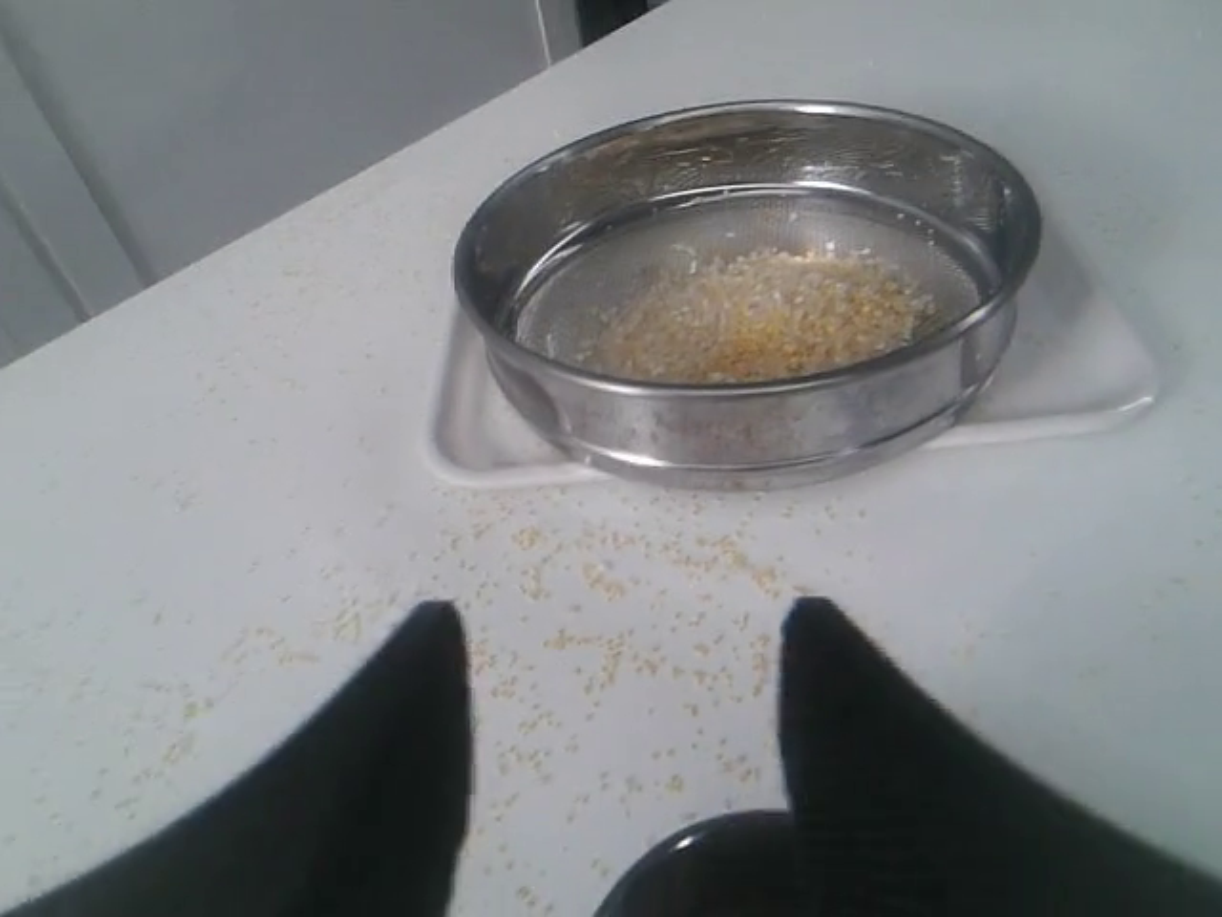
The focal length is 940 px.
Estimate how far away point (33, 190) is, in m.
0.785
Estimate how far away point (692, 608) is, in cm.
28.7
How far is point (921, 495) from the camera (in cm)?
30.7
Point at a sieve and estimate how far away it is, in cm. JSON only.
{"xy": [652, 199], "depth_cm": 44.4}
